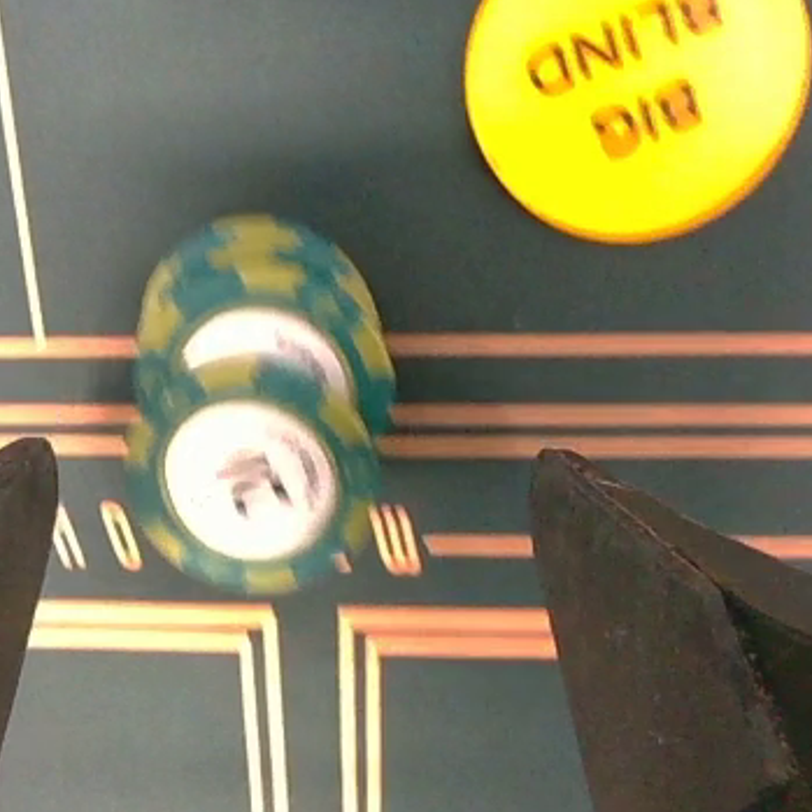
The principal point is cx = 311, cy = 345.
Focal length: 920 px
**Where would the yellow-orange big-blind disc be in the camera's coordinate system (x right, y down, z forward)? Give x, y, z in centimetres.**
(4.8, -4.3, 13.2)

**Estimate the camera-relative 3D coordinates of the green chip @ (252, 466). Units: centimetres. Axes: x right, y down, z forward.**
(-0.9, 1.8, 14.0)

